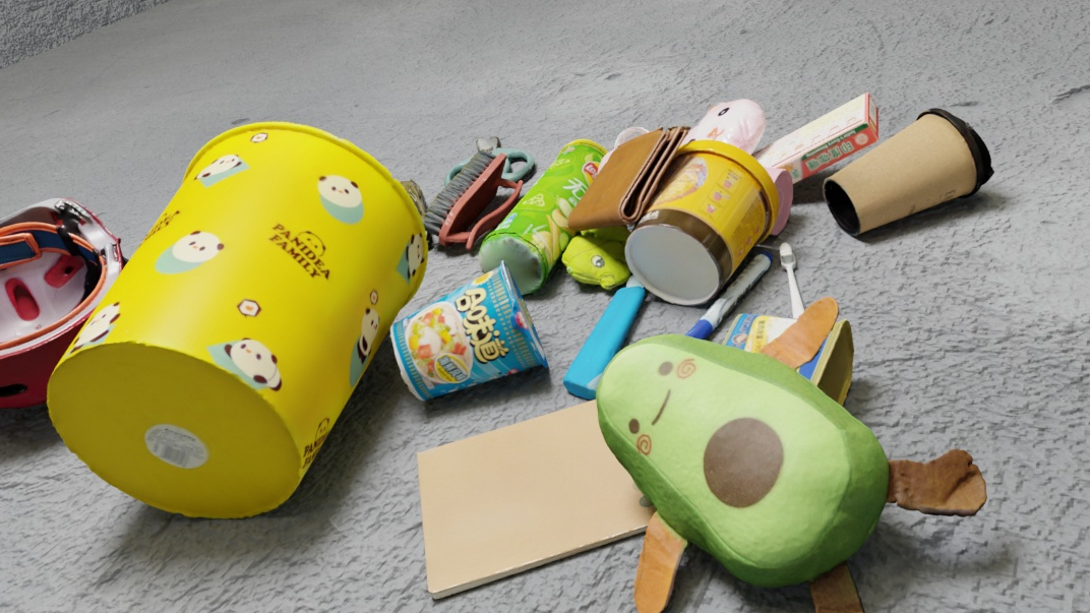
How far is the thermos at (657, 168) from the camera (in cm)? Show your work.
Edge pixels: (599, 171), (793, 184)
Actual size across the line of sight ≈ 19.8 cm
Size in the image = √((793 − 599)² + (184 − 171)²) = 194 px
Focal length ≈ 930 px
Depth = focal length × actual size ÷ size in the image = 930 × 19.8 ÷ 194 = 94.9 cm
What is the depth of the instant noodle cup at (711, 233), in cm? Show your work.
Edge pixels: (747, 152), (663, 300)
Actual size across the line of sight ≈ 15.4 cm
Size in the image = √((747 − 663)² + (300 − 152)²) = 170 px
Depth = focal length × actual size ÷ size in the image = 930 × 15.4 ÷ 170 = 84.2 cm
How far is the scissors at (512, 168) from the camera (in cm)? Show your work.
Edge pixels: (450, 170), (535, 168)
Actual size across the line of sight ≈ 11.0 cm
Size in the image = √((535 − 450)² + (170 − 168)²) = 85 px
Depth = focal length × actual size ÷ size in the image = 930 × 11.0 ÷ 85 = 120.4 cm
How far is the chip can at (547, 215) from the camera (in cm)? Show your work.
Edge pixels: (601, 144), (516, 283)
Actual size across the line of sight ≈ 16.9 cm
Size in the image = √((601 − 516)² + (283 − 144)²) = 163 px
Depth = focal length × actual size ÷ size in the image = 930 × 16.9 ÷ 163 = 96.4 cm
